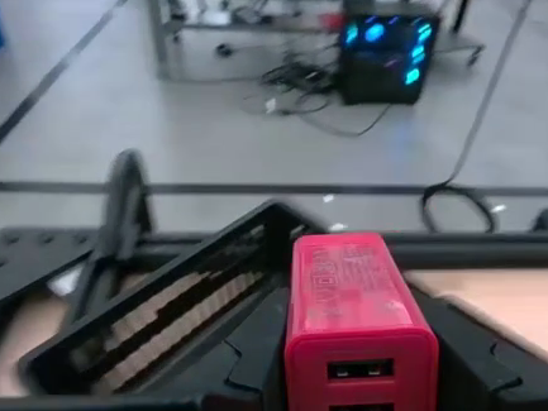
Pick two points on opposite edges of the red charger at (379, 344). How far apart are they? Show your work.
Physical span ≈ 2.7 cm
Endpoints: (286, 344), (437, 344)
Span in the image = 437 - 286 = 151 px
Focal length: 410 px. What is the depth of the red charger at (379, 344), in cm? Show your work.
Distance from the camera = focal length × physical span / span in the image = 410 × 2.7 / 151 = 7.3 cm
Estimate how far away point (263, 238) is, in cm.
24.5
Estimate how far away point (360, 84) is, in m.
2.223
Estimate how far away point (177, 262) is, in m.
0.205
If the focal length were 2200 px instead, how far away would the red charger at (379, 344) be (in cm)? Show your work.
Distance from the camera = focal length × physical span / span in the image = 2200 × 2.7 / 151 = 39.3 cm
